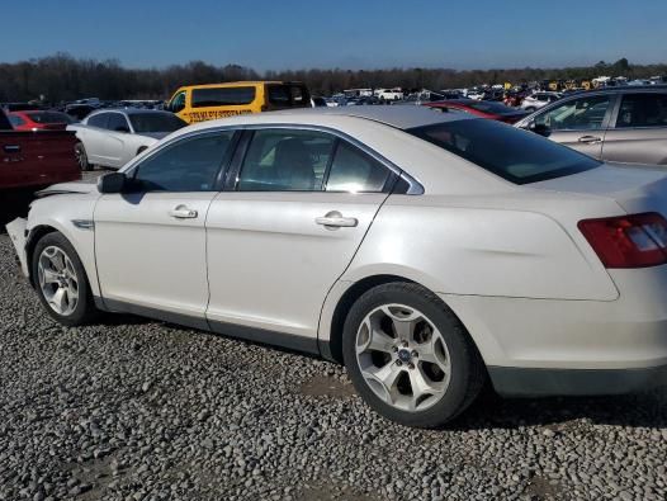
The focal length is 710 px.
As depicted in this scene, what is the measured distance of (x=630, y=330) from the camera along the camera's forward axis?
285cm

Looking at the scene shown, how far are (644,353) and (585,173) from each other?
1103mm

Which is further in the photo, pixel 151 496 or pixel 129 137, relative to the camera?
pixel 129 137

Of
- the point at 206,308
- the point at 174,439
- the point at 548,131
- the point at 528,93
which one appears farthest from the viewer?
the point at 528,93

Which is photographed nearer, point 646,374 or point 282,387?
point 646,374

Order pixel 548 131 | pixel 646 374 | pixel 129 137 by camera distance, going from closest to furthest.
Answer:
pixel 646 374
pixel 548 131
pixel 129 137

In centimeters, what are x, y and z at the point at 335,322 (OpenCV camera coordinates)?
(1, 37, 361)

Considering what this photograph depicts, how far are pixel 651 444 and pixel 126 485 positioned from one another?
232cm

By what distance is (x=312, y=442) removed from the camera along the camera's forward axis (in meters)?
3.35

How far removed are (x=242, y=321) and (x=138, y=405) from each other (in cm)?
71

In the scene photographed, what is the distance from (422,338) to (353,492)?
806 mm

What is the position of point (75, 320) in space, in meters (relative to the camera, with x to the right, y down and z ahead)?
(-1.83, 0.49, 5.07)

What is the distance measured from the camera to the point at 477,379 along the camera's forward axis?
3.19 metres

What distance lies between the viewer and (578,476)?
9.69 ft

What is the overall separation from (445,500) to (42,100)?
220 ft

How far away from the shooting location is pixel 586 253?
2.88 metres

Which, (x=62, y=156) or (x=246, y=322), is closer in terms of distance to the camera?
(x=246, y=322)

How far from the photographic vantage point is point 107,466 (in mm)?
3220

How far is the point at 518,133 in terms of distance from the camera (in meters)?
4.12

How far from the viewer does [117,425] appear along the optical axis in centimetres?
360

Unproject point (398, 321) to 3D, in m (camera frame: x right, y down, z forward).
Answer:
(0.31, 0.34, 3.36)

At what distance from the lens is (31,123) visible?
60.0 ft

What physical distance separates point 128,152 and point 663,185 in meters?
12.9
